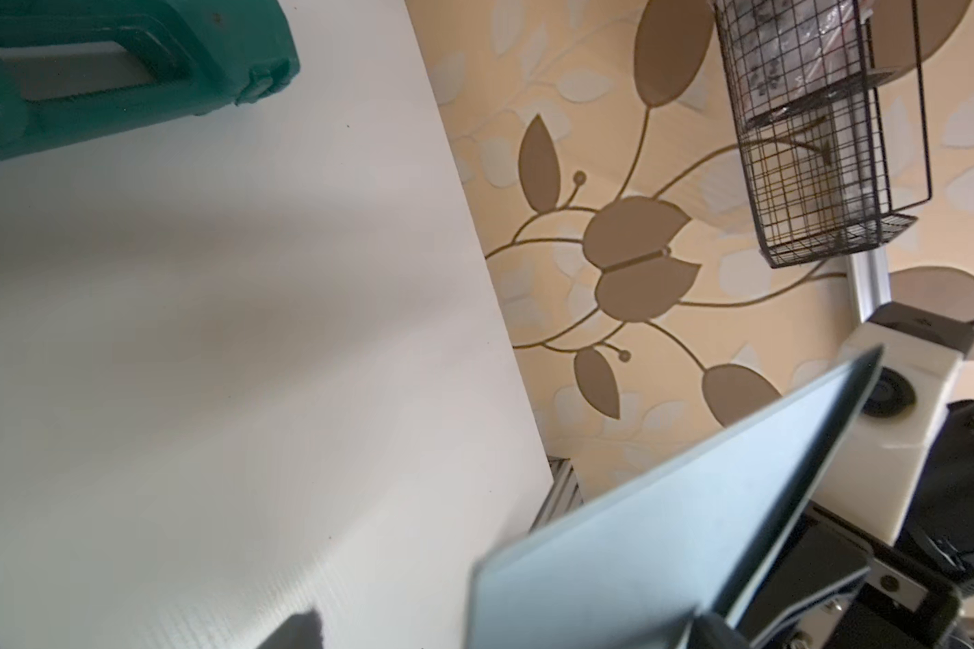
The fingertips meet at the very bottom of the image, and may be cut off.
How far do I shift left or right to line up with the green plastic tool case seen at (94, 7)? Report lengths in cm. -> 18.1 cm left
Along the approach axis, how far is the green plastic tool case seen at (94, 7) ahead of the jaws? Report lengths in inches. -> 7.3 in
